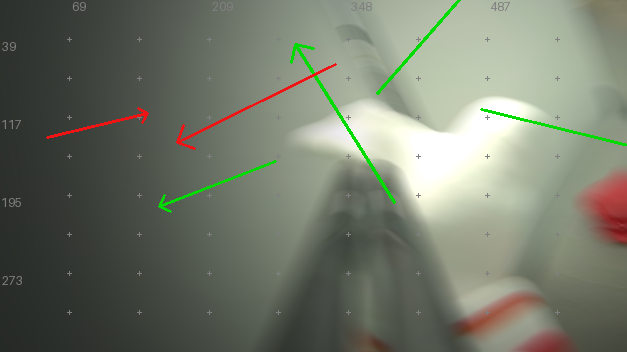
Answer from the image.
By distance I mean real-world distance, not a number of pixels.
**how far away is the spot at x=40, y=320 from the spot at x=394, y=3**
about 32.9 inches

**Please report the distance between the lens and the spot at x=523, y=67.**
about 36.1 inches

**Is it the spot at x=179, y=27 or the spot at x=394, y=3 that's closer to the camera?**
the spot at x=179, y=27

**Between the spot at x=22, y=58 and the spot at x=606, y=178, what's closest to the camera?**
the spot at x=22, y=58

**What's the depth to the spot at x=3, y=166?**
about 18.2 inches

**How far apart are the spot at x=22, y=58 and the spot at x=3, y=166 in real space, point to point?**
about 5.6 inches

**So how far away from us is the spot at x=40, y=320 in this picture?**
about 18.8 inches

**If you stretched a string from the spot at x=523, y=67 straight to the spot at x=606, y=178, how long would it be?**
about 18.2 inches

